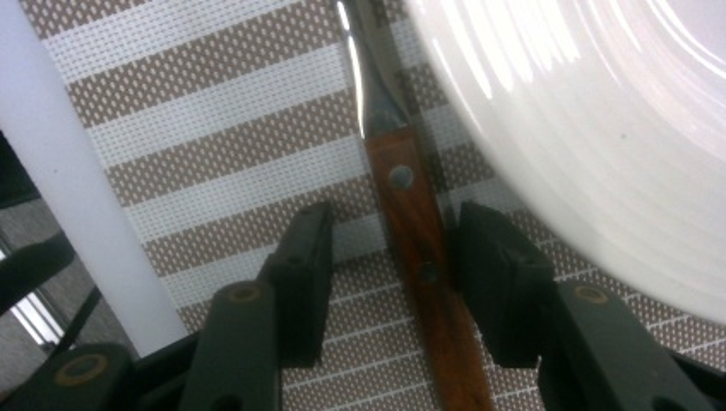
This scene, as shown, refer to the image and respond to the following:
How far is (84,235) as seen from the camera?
0.11m

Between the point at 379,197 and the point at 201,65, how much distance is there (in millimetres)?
56

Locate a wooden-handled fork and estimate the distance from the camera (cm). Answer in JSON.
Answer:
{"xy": [411, 232], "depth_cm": 8.4}

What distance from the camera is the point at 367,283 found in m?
0.11

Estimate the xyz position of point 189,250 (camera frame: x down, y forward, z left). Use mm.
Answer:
(13, 109, 51)

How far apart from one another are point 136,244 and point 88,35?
5.6 cm

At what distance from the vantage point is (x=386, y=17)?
9.0 centimetres

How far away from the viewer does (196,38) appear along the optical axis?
0.300ft

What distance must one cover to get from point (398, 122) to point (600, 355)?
0.208ft

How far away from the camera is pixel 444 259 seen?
0.281 feet

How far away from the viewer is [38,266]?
0.25 meters

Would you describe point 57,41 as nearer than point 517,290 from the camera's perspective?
No

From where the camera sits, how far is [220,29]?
9.1cm

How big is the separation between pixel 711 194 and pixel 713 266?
0.01 metres

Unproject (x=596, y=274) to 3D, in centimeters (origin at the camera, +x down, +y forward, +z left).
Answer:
(2.0, 10.4, -6.6)

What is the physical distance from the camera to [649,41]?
0.08m

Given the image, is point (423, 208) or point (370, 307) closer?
point (423, 208)

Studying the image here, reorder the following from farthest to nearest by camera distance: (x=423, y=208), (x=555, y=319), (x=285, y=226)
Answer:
(x=285, y=226), (x=423, y=208), (x=555, y=319)
